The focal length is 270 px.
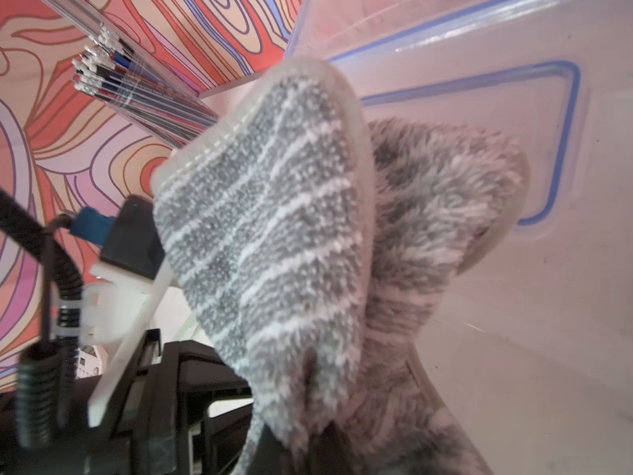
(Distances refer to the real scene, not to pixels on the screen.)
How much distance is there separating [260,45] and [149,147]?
1.122 ft

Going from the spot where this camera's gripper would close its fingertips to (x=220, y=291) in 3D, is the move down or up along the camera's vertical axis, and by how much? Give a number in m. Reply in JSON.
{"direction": "up", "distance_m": 0.033}

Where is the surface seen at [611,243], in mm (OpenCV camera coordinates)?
(155, 3, 153)

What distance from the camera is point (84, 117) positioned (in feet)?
1.555

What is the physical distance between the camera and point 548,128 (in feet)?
0.603

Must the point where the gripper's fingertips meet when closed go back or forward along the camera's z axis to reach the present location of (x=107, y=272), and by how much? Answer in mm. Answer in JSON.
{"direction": "forward", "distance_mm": 22}

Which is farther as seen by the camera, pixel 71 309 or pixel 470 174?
pixel 71 309

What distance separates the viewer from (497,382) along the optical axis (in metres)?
0.161

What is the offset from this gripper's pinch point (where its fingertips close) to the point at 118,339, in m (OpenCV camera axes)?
(-0.088, -0.006, 0.025)

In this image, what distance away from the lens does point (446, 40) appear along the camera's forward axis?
0.247 meters

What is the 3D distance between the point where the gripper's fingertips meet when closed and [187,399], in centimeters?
6.9

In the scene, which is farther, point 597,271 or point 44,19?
point 44,19

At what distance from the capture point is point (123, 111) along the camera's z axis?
344 mm

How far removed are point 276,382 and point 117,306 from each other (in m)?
0.098

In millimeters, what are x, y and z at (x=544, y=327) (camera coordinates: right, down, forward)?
(125, 47, 157)

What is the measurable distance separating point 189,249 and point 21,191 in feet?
1.876

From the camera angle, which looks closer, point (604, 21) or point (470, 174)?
point (470, 174)

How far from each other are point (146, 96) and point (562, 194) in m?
0.443

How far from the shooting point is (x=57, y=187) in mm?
456

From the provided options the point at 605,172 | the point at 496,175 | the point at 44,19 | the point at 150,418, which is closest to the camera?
the point at 496,175

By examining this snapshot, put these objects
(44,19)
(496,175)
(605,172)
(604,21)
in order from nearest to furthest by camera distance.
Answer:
1. (496,175)
2. (605,172)
3. (604,21)
4. (44,19)

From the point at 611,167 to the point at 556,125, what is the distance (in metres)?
0.038

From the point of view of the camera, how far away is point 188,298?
9.4cm

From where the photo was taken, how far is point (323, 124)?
0.070 meters

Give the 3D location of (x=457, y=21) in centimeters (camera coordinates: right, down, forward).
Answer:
(12.4, -17.8, 24.5)

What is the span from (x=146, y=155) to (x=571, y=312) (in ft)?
2.287

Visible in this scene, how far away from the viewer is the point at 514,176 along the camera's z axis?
0.242 ft
